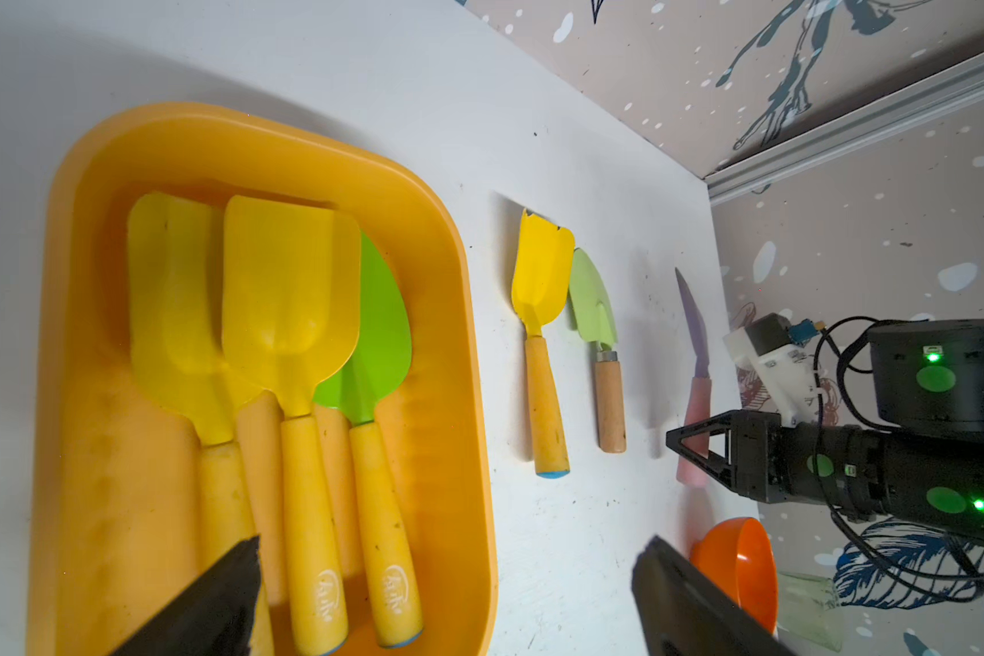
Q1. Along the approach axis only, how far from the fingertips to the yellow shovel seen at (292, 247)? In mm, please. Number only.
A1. 129

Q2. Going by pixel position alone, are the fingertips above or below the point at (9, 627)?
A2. above

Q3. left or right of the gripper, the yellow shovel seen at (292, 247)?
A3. left

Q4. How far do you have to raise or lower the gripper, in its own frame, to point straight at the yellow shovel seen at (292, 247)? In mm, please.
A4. 38 up

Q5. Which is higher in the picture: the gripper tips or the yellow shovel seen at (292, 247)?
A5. the yellow shovel seen at (292, 247)

